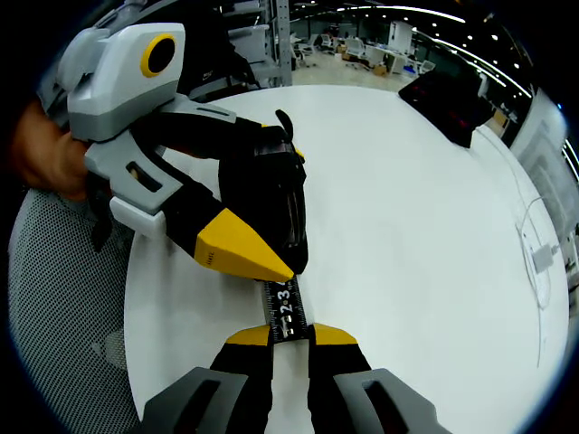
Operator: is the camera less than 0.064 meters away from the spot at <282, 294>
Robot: no
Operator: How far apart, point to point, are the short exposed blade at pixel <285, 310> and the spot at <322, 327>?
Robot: 0.025 meters
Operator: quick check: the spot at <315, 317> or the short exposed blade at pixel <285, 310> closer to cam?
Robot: the short exposed blade at pixel <285, 310>
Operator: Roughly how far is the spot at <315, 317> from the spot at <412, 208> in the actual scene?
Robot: 0.146 meters
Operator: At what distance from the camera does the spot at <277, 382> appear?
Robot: 0.105 meters
